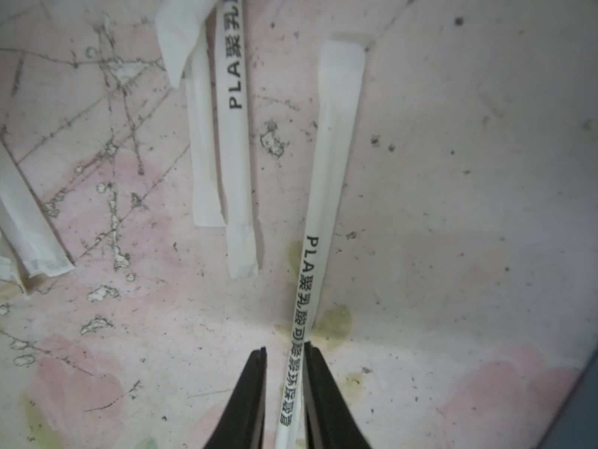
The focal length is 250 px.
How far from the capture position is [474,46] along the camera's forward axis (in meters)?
0.088

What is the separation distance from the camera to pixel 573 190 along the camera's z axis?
0.097 meters

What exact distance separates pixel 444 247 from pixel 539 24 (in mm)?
74

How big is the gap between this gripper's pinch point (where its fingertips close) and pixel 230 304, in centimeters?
3.6

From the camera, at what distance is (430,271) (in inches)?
4.21

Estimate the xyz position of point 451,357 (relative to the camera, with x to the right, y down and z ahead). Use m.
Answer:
(0.066, 0.054, 0.116)

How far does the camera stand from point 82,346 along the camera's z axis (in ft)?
0.414

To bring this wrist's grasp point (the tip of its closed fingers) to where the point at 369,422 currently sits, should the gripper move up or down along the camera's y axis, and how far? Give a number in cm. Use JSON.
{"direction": "down", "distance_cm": 4.0}

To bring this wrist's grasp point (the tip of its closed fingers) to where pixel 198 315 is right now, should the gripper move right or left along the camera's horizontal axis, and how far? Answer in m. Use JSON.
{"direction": "left", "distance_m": 0.042}

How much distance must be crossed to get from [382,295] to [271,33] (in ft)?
0.343

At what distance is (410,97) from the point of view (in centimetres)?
9.2

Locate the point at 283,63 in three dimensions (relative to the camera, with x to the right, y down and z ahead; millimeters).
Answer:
(-6, -55, 91)

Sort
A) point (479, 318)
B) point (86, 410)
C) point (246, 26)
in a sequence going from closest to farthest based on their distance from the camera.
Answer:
point (246, 26) < point (479, 318) < point (86, 410)

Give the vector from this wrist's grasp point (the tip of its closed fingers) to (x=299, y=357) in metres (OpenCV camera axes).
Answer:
(0.006, 0.009, 0.023)

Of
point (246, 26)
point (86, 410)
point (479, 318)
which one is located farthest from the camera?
point (86, 410)

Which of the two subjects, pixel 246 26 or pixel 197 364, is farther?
pixel 197 364

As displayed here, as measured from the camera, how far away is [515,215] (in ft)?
0.329

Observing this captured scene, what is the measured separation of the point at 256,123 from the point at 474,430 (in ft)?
0.529

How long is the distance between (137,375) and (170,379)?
1.9 cm

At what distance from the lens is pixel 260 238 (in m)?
0.107

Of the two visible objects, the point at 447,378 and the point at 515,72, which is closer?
the point at 515,72

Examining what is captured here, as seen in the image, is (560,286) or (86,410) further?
(86,410)

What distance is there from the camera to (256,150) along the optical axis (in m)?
0.099

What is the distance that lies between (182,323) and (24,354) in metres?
0.099

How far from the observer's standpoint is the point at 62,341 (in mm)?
126

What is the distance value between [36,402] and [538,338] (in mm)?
259

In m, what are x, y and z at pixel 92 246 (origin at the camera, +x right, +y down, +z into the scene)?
(-0.098, 0.010, 0.112)
